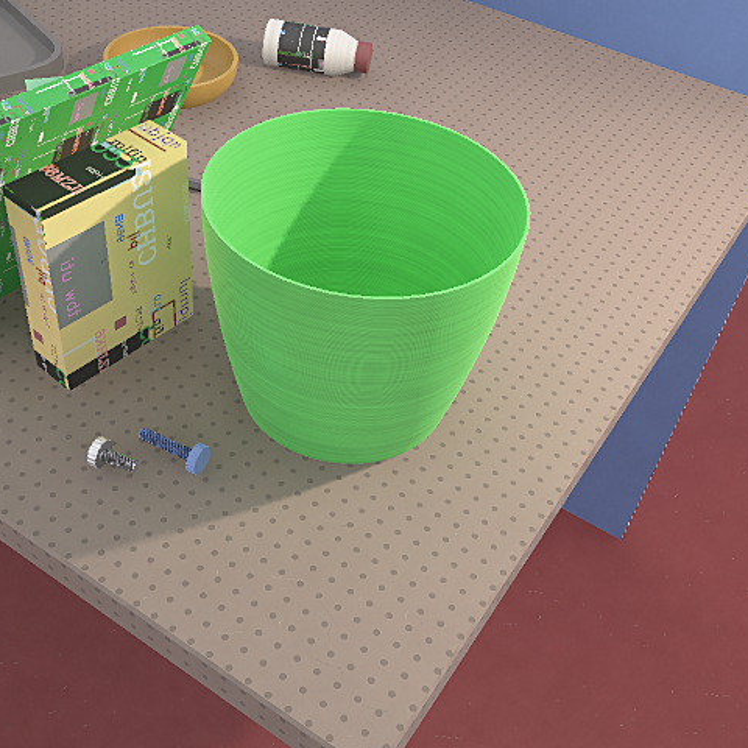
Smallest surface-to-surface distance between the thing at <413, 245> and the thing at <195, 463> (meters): 0.038 m
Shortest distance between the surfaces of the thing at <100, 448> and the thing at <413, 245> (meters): 0.078 m
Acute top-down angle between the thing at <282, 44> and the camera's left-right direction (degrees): 10 degrees
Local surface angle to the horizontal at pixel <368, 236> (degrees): 80 degrees
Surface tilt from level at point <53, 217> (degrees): 90 degrees
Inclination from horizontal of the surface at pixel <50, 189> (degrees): 0 degrees
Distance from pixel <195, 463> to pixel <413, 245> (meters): 0.217 m
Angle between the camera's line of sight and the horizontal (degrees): 44 degrees
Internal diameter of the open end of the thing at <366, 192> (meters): 0.186 m
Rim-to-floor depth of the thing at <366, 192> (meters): 0.155 m
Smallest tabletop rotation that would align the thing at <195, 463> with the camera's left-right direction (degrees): 26 degrees
